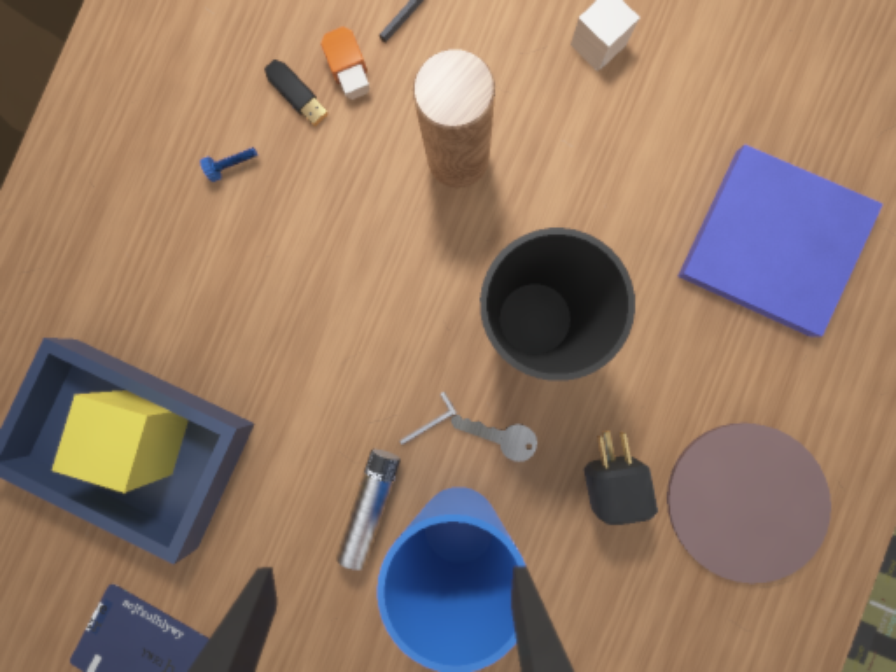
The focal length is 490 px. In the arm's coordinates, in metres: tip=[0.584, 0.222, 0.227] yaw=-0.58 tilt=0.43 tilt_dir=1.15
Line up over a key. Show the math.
Key: pixel (504, 438)
Spot straight below the gripper: (441, 449)
Offset right in the image: about 0.038 m
Offset up in the image: about 0.008 m
Image right, in the arm's axes = (cos(yaw), sin(yaw)) = (cos(-0.58), sin(-0.58)) = (0.836, -0.548)
Image up, in the arm's axes = (-sin(yaw), cos(yaw)) = (0.548, 0.836)
Move = offset right * image right + offset up * image up = 0.038 * (0.836, -0.548) + 0.008 * (0.548, 0.836) = (0.036, -0.014) m
Goal = tip + move = (0.584, 0.222) + (0.036, -0.014) = (0.620, 0.208) m
Length of the move = sqrt(0.036^2 + (-0.014)^2) = 0.039 m
Lined up to begin with (within 0.02 m)? 0.039 >= 0.02, so no
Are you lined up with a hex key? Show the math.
Hex key: pixel (433, 422)
Spot straight below the gripper: (441, 449)
Offset right in the image: about -0.005 m
Offset up in the image: about 0.017 m
Image right, in the arm's axes = (cos(yaw), sin(yaw)) = (cos(-0.58), sin(-0.58)) = (0.836, -0.548)
Image up, in the arm's axes = (-sin(yaw), cos(yaw)) = (0.548, 0.836)
Move = offset right * image right + offset up * image up = -0.005 * (0.836, -0.548) + 0.017 * (0.548, 0.836) = (0.005, 0.017) m
Goal = tip + move = (0.584, 0.222) + (0.005, 0.017) = (0.589, 0.239) m
Length of the move = sqrt(0.005^2 + 0.017^2) = 0.018 m
Lined up (within 0.02 m)? 0.018 < 0.02, so yes
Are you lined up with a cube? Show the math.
Cube: pixel (119, 440)
Spot straight below the gripper: (441, 449)
Offset right in the image: about -0.167 m
Offset up in the image: about 0.010 m
Image right, in the arm's axes = (cos(yaw), sin(yaw)) = (cos(-0.58), sin(-0.58)) = (0.836, -0.548)
Image up, in the arm's axes = (-sin(yaw), cos(yaw)) = (0.548, 0.836)
Move = offset right * image right + offset up * image up = -0.167 * (0.836, -0.548) + 0.010 * (0.548, 0.836) = (-0.134, 0.100) m
Goal = tip + move = (0.584, 0.222) + (-0.134, 0.100) = (0.450, 0.322) m
Length of the move = sqrt((-0.134)^2 + 0.100^2) = 0.167 m
Lined up (within 0.02 m)? 0.167 >= 0.02, so no
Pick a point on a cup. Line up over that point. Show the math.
Cup: pixel (450, 585)
Spot straight below the gripper: (441, 449)
Offset right in the image: about 0.007 m
Offset up in the image: about -0.067 m
Image right, in the arm's axes = (cos(yaw), sin(yaw)) = (cos(-0.58), sin(-0.58)) = (0.836, -0.548)
Image up, in the arm's axes = (-sin(yaw), cos(yaw)) = (0.548, 0.836)
Move = offset right * image right + offset up * image up = 0.007 * (0.836, -0.548) + (-0.067) * (0.548, 0.836) = (-0.031, -0.060) m
Goal = tip + move = (0.584, 0.222) + (-0.031, -0.060) = (0.553, 0.162) m
Length of the move = sqrt((-0.031)^2 + (-0.060)^2) = 0.068 m
Lined up to begin with (within 0.02 m)? 0.068 >= 0.02, so no
